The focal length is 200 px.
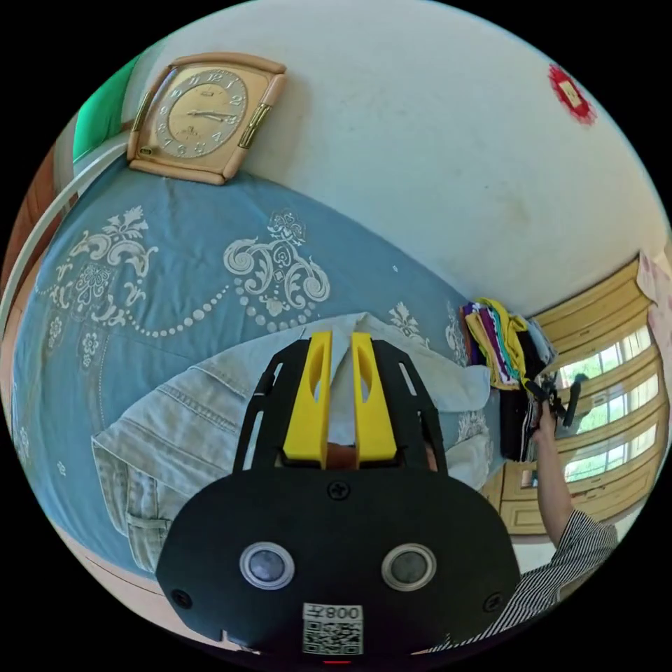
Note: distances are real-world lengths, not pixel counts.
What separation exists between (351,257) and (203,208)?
480 millimetres

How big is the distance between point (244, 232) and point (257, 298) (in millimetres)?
205

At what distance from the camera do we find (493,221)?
0.63 meters

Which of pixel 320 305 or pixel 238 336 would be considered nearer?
pixel 238 336

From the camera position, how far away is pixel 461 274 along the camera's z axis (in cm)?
97.8

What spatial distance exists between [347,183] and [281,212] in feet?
0.91

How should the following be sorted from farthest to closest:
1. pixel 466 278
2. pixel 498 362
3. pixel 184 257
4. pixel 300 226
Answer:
1. pixel 466 278
2. pixel 498 362
3. pixel 300 226
4. pixel 184 257

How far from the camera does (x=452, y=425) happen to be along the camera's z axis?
2.120 feet

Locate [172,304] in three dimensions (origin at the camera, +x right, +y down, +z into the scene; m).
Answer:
(-0.326, -0.072, 0.304)

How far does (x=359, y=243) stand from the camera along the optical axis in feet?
2.23

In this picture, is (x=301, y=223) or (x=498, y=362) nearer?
(x=301, y=223)

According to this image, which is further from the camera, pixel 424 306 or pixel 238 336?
pixel 424 306

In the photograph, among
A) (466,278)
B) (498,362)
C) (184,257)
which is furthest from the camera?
(466,278)

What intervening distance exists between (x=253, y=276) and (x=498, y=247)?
1.15 metres

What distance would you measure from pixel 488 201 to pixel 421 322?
24.36 inches

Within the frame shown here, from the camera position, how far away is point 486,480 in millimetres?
674

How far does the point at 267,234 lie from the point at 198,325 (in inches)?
12.33

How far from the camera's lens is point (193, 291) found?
336 millimetres

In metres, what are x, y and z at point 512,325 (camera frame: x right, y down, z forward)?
(0.888, -0.078, 0.764)

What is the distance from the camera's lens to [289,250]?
1.643 ft

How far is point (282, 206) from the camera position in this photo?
537 mm

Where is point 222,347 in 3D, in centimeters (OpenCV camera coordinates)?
(-22.0, 1.2, 34.3)

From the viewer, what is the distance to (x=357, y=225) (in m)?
0.72
